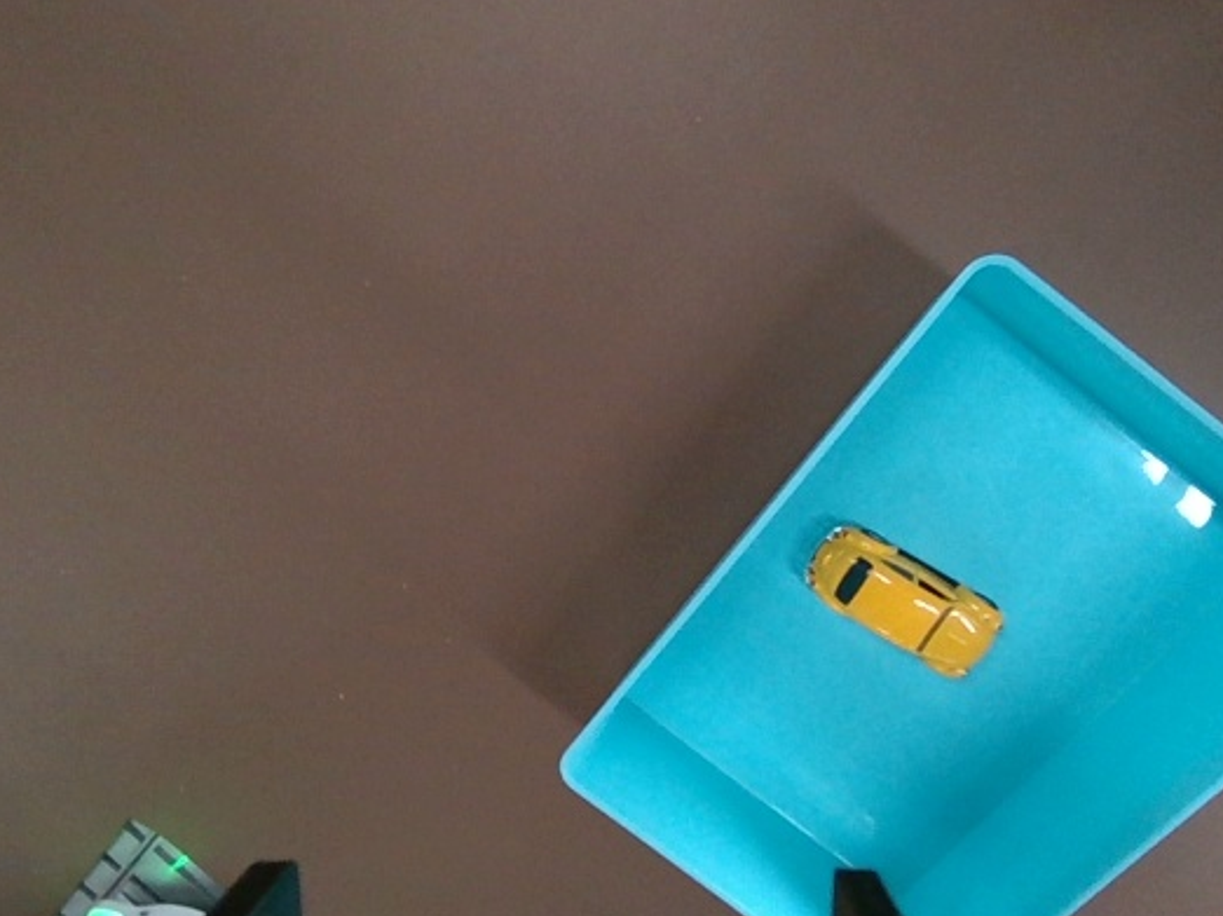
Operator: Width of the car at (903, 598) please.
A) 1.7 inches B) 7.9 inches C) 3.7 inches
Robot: A) 1.7 inches
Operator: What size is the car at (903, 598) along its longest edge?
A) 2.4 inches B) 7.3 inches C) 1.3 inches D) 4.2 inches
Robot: D) 4.2 inches
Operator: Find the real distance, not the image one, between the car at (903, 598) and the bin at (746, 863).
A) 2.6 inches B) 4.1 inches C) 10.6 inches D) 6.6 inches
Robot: D) 6.6 inches
